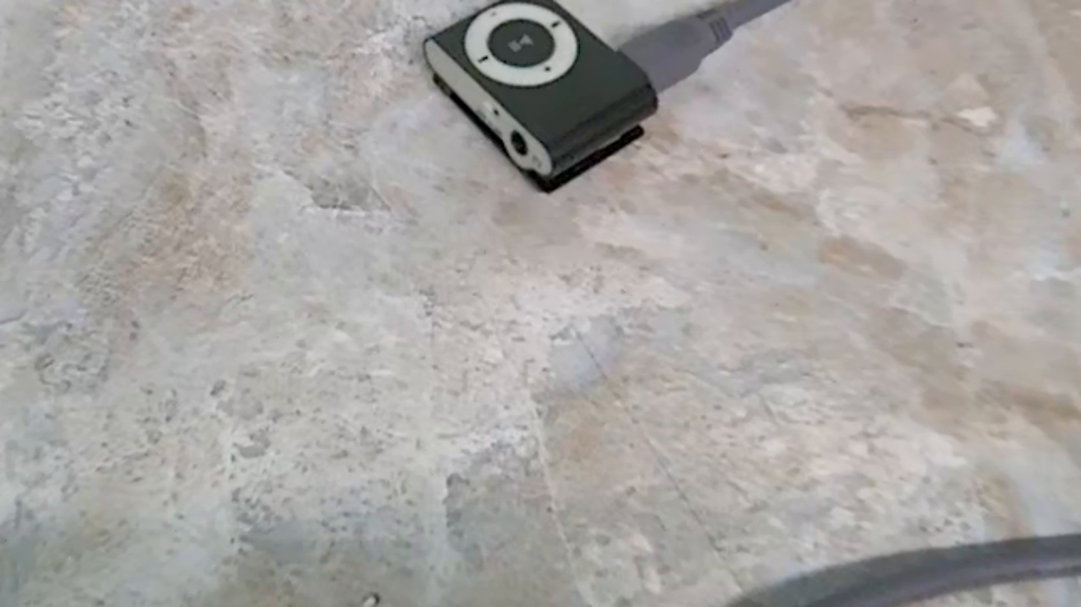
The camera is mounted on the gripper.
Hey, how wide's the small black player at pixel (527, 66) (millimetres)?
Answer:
41mm.
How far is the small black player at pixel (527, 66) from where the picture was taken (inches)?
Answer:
9.0in.
